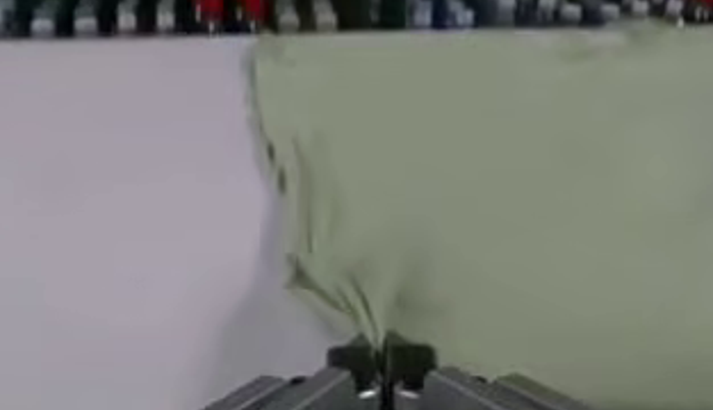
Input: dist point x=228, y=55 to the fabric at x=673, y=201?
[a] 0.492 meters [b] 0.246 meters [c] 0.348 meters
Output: c
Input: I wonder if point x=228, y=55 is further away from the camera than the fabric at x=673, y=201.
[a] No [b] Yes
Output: b
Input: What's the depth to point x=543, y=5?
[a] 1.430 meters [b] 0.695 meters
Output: a
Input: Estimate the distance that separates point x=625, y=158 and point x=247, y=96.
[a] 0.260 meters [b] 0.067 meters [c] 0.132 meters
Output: a
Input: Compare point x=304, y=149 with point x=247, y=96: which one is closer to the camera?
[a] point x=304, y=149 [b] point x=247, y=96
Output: a
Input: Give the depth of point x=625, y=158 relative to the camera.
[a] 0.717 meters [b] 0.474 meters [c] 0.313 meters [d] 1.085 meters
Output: b
